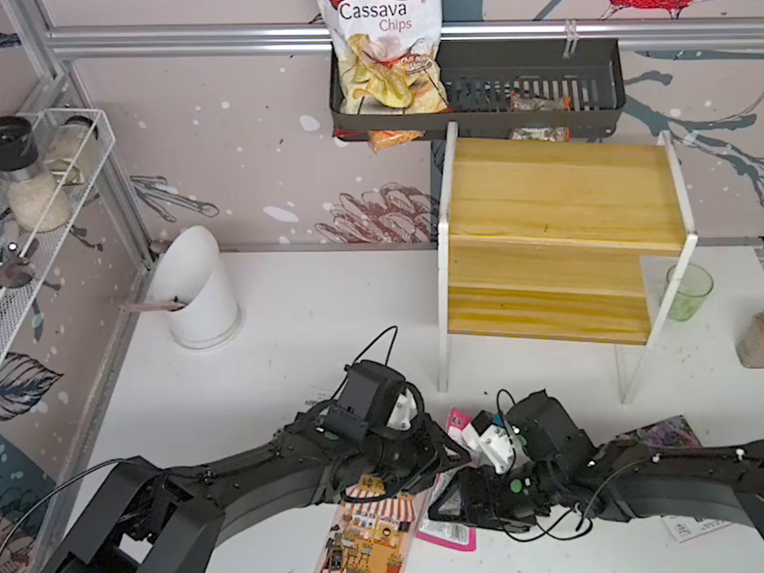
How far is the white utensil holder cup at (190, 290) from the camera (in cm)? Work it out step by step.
Physical size ≈ 19.1 cm
Opposite edges: (169, 234), (210, 347)
Apparent size = √((210 - 169)² + (347 - 234)²) = 120 px
Focal length ≈ 660 px
Distance = focal length × physical size / apparent size = 660 × 19.1 / 120 = 105.1 cm
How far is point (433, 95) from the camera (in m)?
0.897
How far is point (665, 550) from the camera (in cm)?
87.5
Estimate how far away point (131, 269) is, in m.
1.259
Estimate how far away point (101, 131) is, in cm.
93.7
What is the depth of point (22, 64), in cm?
92.9
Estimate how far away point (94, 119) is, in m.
0.907
